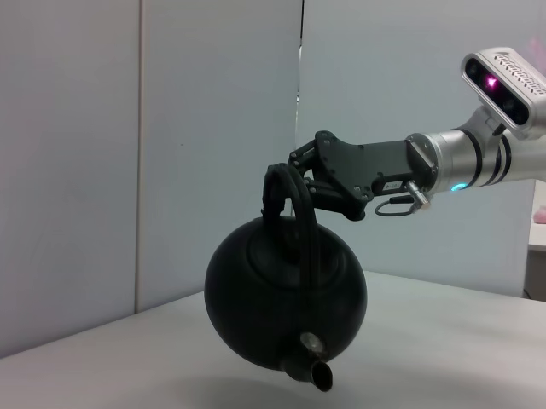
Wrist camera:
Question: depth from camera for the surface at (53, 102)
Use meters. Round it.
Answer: 0.52 meters

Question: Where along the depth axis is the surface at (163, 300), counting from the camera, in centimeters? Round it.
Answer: 69 centimeters

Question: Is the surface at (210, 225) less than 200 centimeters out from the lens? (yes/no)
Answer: yes

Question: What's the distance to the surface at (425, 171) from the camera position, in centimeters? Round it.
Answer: 44 centimeters

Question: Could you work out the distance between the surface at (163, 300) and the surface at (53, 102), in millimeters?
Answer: 296 millimeters

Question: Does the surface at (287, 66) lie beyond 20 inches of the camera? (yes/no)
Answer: yes

